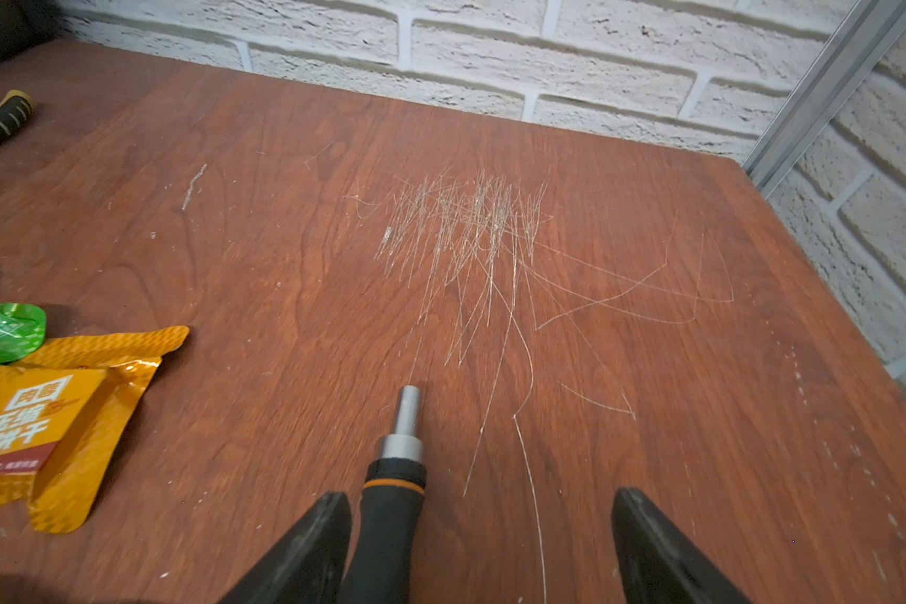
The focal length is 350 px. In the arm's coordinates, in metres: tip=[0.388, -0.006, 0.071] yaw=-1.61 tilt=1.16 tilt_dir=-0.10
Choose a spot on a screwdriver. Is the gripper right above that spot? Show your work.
Screwdriver: pixel (391, 520)
Where the gripper would land: (470, 550)
Error right in the image ≈ -0.029 m
Error up in the image ≈ 0.004 m
Image right, in the arm's axes = (cos(yaw), sin(yaw)) = (cos(-1.61), sin(-1.61)) = (-0.039, -0.999)
Image up, in the arm's axes = (-sin(yaw), cos(yaw)) = (0.999, -0.039)
Move = error right × image right + error up × image up = -0.029 × (-0.039, -0.999) + 0.004 × (0.999, -0.039) = (0.005, 0.029) m
Target = tip + move = (0.388, -0.006) + (0.005, 0.029) = (0.393, 0.023) m
Length of the move = √(0.005² + 0.029²) = 0.029 m
Lined up (within 0.02 m)? 0.029 ≥ 0.02, so no
